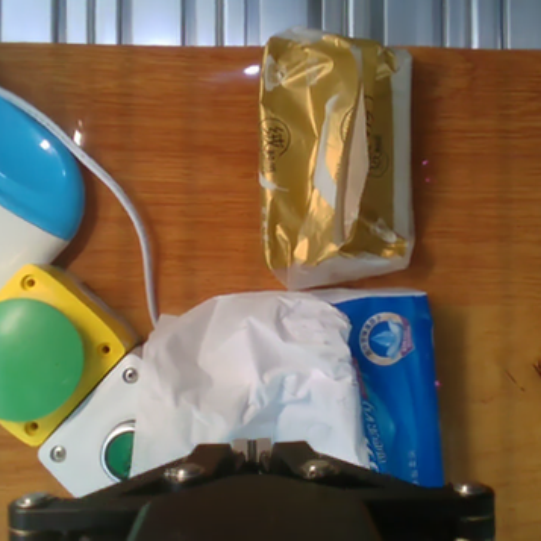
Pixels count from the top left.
Q: What does the gold packet near (337, 79) measure lengthwise (mm)? Format: JSON
A: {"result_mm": 141}
Q: Can you tell how far the gold packet near (337, 79) is from the camera (mm)? Format: JSON
A: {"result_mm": 388}
Q: How wide must the gripper open to fit around the gold packet near (337, 79) (mm)? Format: JSON
A: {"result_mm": 91}
